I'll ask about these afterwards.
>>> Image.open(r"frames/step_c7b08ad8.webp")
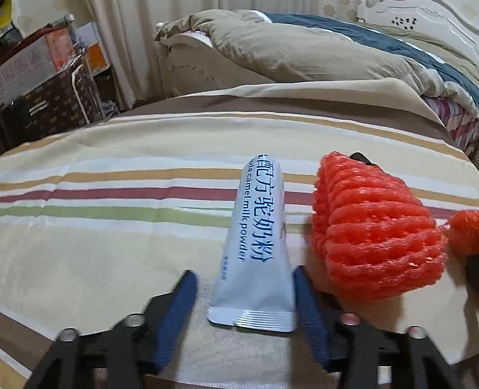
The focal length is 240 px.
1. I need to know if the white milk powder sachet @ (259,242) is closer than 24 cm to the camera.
Yes.
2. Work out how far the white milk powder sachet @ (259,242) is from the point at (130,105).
Around 182.7 cm, point to point.
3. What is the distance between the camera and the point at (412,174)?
About 17.7 cm.
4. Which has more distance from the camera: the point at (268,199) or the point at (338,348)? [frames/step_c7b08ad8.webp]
Probably the point at (268,199).
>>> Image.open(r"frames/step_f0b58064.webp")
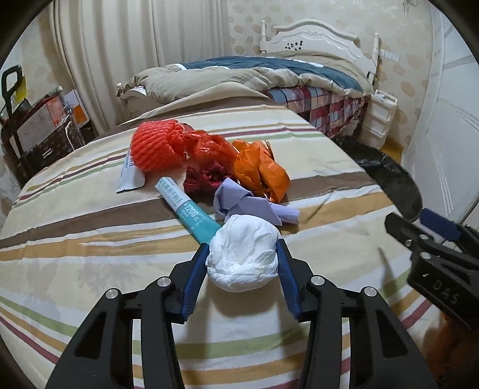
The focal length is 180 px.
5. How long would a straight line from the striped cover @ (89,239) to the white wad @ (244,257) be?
Around 17.0 cm, point to point.
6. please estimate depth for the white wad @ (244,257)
The depth is 10.4 cm.
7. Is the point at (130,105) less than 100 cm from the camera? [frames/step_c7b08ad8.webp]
No.
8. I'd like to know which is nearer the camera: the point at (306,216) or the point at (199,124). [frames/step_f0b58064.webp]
The nearer one is the point at (306,216).
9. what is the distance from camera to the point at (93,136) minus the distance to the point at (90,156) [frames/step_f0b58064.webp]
I'd say 101.8 cm.
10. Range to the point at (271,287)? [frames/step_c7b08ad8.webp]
Roughly 10.4 cm from the viewpoint.
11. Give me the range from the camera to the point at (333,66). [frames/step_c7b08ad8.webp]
It's about 32.0 cm away.
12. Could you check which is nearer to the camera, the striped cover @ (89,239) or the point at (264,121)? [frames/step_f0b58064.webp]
The striped cover @ (89,239) is the nearer one.
